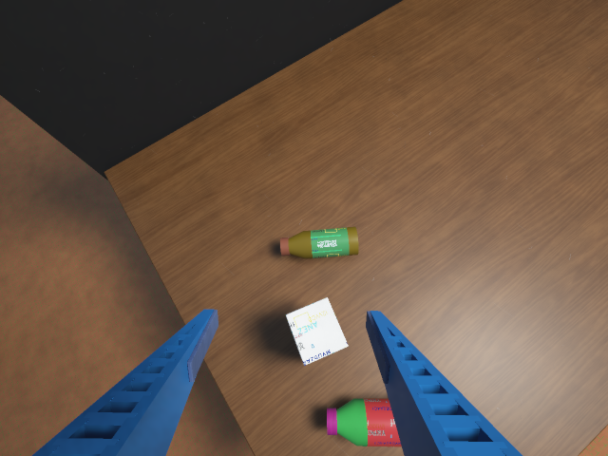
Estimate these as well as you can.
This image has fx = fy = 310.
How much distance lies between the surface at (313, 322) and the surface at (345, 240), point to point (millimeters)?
160
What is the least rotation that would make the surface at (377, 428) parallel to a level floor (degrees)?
7
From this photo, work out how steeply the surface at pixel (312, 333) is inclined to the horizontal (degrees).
0
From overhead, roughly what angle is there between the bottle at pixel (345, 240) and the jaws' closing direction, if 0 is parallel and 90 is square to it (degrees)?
4
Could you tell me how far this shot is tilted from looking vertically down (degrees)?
23
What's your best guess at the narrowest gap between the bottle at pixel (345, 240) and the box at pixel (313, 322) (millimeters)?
81
